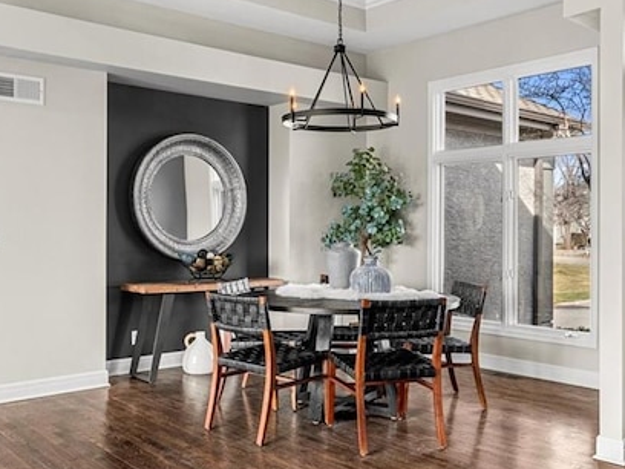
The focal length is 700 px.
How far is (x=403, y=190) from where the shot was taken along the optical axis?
6.67m

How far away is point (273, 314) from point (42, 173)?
99.2 inches

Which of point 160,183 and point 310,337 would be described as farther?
point 160,183

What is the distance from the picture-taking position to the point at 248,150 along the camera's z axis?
6.82 meters

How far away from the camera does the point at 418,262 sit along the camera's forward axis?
22.0ft

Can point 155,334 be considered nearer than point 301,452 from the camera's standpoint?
No

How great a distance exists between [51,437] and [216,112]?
343 centimetres

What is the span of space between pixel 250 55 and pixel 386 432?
3546 mm

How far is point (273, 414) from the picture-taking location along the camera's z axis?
4.60m

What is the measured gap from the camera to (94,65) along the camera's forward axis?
525 centimetres

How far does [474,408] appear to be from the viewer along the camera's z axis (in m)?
4.74

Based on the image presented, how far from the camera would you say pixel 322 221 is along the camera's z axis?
6928 mm

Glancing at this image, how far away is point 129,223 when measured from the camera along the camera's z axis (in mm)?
6032

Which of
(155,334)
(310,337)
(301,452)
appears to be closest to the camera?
(301,452)

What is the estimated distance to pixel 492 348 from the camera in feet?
20.1

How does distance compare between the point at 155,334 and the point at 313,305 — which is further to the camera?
the point at 155,334

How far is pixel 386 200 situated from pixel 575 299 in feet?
6.22

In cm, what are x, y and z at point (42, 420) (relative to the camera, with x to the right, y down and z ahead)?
(-171, 118, 450)

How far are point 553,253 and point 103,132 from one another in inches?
147

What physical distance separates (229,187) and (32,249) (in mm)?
1959

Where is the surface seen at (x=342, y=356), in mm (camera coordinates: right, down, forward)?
(178, 723, 4180)

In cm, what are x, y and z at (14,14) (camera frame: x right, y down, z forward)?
(-201, -149, 476)

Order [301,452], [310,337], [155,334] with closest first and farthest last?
[301,452] < [310,337] < [155,334]
